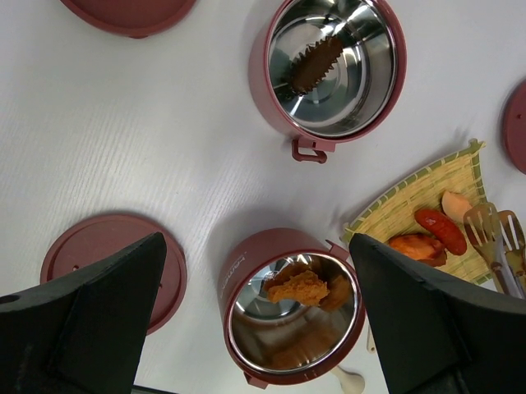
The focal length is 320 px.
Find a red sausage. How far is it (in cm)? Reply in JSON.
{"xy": [433, 221], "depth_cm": 40.6}
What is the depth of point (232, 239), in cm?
37.2
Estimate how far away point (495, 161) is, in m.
0.44
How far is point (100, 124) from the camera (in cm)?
31.3
